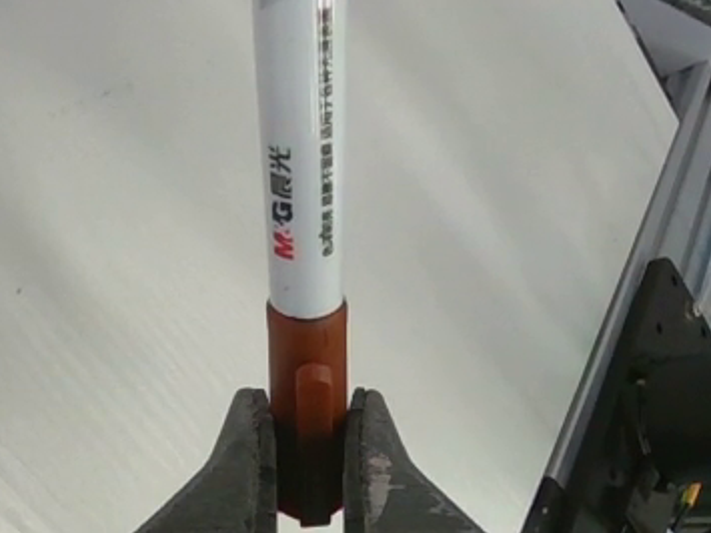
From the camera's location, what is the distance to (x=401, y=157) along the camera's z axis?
0.353 m

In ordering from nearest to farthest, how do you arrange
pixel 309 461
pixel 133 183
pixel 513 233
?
pixel 309 461
pixel 133 183
pixel 513 233

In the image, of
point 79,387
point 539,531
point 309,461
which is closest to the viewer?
point 309,461

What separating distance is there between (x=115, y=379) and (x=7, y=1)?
11.0 centimetres

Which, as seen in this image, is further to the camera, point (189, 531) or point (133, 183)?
point (133, 183)

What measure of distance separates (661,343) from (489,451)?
0.520 feet

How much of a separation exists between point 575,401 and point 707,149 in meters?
0.270

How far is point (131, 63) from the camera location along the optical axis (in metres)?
0.267

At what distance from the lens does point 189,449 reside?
25.0cm

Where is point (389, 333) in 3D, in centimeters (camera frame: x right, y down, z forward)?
(1.2, 2.5, 32.3)

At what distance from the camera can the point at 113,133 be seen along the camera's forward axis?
0.841 ft

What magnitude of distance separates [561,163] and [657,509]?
0.583 feet

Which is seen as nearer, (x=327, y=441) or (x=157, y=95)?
(x=327, y=441)

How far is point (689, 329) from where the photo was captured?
1.611ft

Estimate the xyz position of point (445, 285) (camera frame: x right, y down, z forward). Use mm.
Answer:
(36, 8, 355)

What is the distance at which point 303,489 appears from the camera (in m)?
0.096

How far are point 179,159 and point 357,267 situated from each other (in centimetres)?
8.1

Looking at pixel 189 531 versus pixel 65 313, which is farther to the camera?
pixel 65 313

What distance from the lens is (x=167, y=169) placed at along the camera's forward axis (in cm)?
26.8

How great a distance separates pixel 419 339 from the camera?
1.101 feet

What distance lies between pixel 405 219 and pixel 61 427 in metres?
0.168

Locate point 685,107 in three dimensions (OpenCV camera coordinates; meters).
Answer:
(0.222, -0.107, 0.594)

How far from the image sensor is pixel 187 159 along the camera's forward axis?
274 mm
